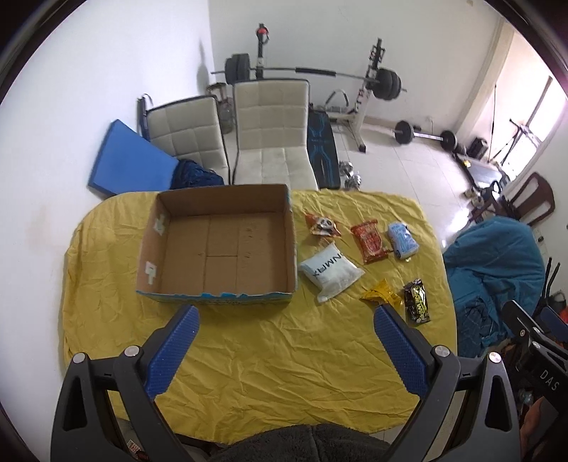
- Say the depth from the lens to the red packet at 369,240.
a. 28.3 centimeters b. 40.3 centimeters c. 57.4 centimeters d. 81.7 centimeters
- b
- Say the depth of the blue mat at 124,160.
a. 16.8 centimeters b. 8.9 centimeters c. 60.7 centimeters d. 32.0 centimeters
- c
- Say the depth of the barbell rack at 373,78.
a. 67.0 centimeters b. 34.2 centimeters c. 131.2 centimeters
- c
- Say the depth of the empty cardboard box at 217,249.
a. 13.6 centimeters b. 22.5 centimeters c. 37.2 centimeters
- c
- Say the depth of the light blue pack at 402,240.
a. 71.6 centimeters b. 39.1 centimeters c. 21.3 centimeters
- b
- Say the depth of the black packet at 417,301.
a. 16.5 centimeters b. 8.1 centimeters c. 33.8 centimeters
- c
